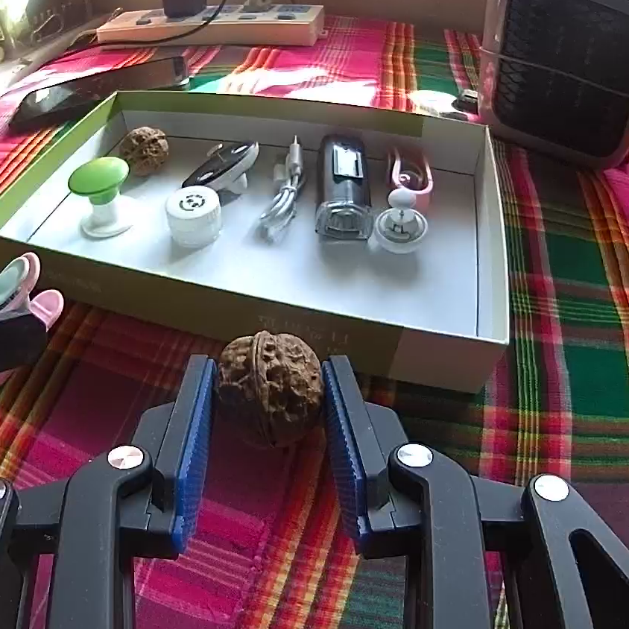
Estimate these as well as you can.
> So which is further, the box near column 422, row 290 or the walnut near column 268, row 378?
the box
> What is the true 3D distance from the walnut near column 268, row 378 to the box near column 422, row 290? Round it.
11 cm
